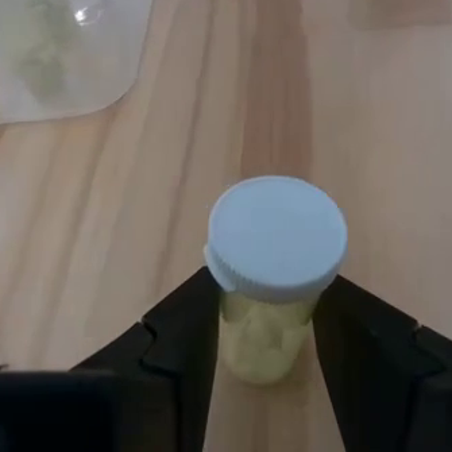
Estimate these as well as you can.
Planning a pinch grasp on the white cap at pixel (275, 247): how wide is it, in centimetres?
Maybe 2.7 cm.

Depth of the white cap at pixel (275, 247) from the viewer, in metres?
The camera is 0.085 m from the white cap at pixel (275, 247).

